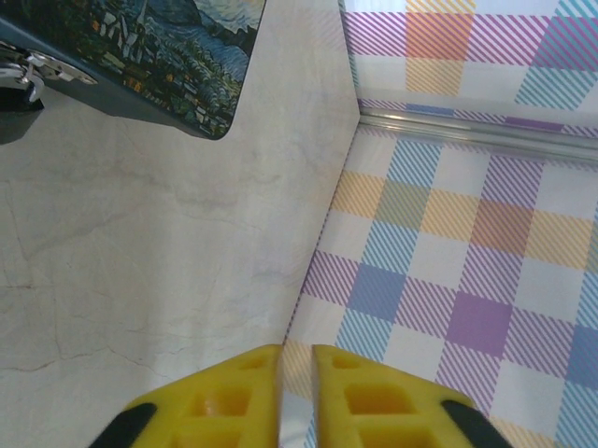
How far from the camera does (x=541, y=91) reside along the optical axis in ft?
1.834

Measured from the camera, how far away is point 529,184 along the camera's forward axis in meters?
0.651

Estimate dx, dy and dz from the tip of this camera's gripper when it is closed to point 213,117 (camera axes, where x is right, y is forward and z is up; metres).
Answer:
(-0.040, 0.086, 0.088)

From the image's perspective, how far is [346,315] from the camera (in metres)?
0.673

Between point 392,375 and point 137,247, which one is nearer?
point 392,375

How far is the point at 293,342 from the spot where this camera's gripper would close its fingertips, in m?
0.616

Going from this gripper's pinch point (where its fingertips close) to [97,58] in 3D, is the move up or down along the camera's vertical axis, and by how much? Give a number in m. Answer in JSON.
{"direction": "up", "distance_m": 0.089}

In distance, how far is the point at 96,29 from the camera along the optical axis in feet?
0.374

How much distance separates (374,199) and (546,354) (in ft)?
1.249

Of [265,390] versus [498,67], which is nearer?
[265,390]

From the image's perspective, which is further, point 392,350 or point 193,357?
point 392,350

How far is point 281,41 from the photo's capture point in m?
0.370

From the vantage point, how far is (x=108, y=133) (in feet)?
0.701

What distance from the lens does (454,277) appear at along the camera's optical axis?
64.2 cm

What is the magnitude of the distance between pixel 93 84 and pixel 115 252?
0.452ft

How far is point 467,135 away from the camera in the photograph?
68.5 cm

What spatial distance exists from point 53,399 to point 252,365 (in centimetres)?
21.7

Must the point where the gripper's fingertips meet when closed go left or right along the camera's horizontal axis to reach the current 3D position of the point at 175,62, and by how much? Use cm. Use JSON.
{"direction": "left", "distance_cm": 4.9}

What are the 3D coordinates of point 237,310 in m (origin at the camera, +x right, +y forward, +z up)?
(-0.066, 0.434, -0.101)

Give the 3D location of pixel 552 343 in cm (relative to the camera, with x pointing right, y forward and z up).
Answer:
(41.0, 57.4, -18.8)

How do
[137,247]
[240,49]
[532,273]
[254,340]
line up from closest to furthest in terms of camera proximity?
[240,49] < [137,247] < [254,340] < [532,273]

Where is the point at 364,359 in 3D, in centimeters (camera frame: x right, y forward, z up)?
(1.6, 8.0, -2.9)

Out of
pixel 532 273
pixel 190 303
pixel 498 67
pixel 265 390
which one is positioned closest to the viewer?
pixel 265 390

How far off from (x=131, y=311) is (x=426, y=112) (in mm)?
638

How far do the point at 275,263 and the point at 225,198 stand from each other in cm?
17.9

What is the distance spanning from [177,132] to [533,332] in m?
0.618

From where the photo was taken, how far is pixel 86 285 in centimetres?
22.6
